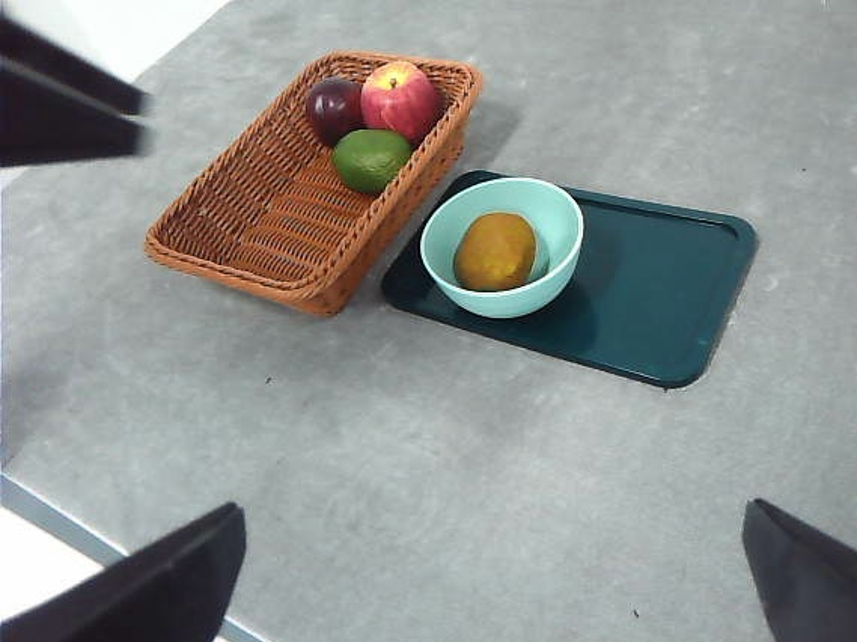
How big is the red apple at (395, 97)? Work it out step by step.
True span ≈ 6.9 cm
Edge pixels: (365, 84), (438, 116)
Span in pixels = √((438 - 365)² + (116 - 84)²) = 80 px
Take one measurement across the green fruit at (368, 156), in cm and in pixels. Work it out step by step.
True span ≈ 6.2 cm
Edge pixels: (344, 184), (392, 131)
Span in pixels = √((392 - 344)² + (184 - 131)²) = 72 px
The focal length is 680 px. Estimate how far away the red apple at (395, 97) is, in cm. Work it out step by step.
Distance = focal length · true span / span in pixels = 680 · 6.9 / 80 = 58.6 cm
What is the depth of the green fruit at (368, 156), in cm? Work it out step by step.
Distance = focal length · true span / span in pixels = 680 · 6.2 / 72 = 58.6 cm
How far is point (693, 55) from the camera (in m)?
0.668
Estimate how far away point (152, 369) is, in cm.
56.0
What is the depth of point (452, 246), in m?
0.520
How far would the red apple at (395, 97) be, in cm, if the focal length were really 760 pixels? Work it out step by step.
Distance = focal length · true span / span in pixels = 760 · 6.9 / 80 = 65.5 cm
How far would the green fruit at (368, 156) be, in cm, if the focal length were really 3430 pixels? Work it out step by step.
Distance = focal length · true span / span in pixels = 3430 · 6.2 / 72 = 295.4 cm
